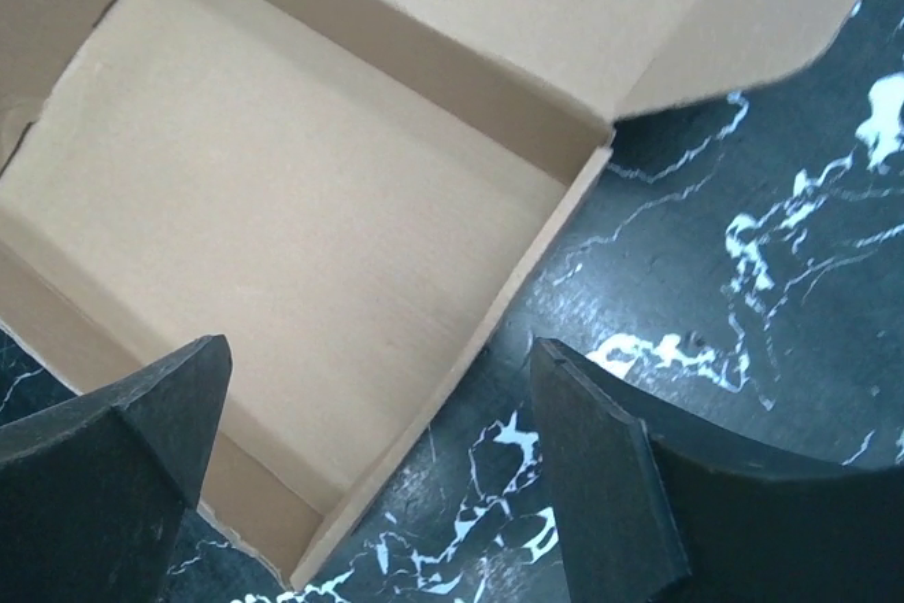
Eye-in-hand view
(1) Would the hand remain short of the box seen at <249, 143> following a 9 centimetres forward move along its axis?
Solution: Yes.
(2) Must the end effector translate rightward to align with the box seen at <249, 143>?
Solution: No.
